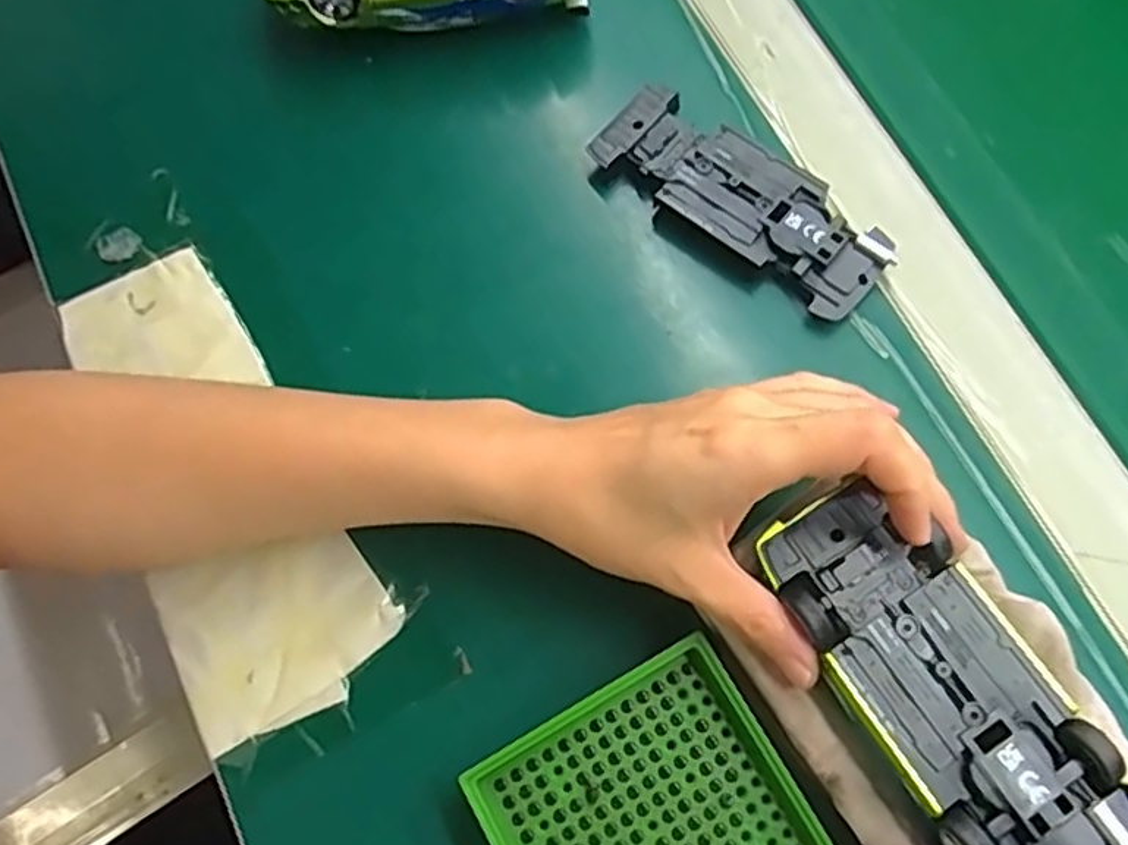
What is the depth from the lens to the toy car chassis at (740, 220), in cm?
34.1
